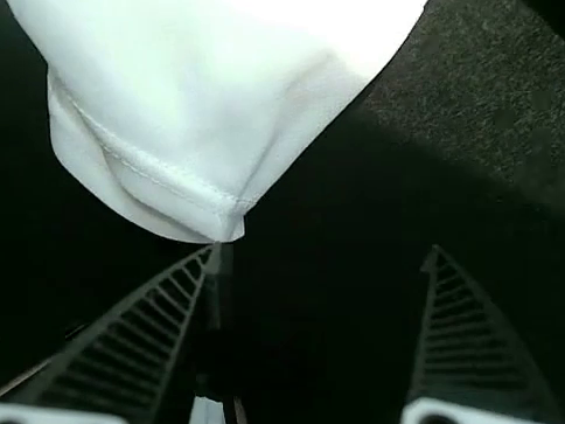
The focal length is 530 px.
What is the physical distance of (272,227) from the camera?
22.4cm

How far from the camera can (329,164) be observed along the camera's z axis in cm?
21.8

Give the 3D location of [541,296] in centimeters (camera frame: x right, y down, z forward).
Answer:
(11.2, 3.6, 24.3)

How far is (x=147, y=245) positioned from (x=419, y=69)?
0.131 metres

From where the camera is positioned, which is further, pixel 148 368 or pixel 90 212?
pixel 90 212

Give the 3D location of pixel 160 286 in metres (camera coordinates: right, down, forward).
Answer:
(-0.027, 0.016, 0.116)

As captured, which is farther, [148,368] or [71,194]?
[71,194]

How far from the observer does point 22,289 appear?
0.221 meters

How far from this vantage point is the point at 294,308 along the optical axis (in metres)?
0.236

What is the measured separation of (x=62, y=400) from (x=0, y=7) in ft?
0.535

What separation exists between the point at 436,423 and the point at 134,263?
165 mm

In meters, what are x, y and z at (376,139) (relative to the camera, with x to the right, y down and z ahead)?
(0.038, -0.029, 0.216)

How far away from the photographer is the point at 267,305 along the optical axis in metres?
0.235

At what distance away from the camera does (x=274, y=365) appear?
244mm

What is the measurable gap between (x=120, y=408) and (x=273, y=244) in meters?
0.145

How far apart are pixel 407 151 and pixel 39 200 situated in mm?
151

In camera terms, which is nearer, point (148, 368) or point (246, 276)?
point (148, 368)

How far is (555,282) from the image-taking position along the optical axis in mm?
241

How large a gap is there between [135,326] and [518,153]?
179 millimetres

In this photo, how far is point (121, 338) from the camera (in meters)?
0.099

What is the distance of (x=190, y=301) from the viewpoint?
0.370 feet
